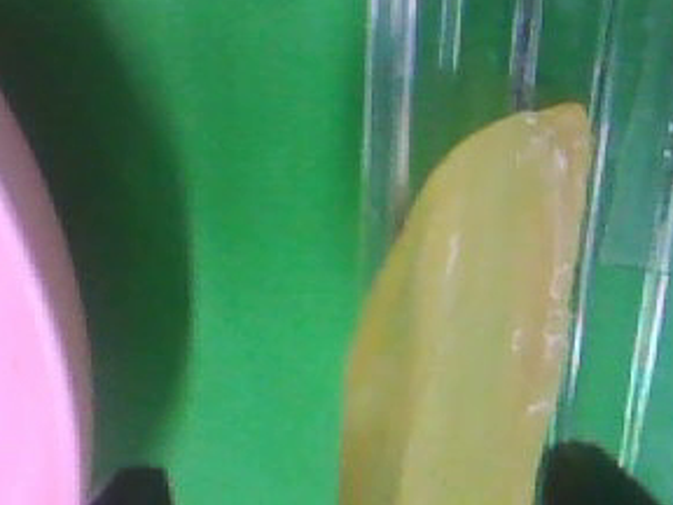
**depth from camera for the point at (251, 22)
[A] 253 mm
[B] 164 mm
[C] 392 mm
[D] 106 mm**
[B]

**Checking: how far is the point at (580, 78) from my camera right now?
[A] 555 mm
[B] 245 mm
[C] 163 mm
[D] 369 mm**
[C]

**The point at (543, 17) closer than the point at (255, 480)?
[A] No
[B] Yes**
[B]

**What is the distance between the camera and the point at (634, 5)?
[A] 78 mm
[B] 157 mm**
[B]

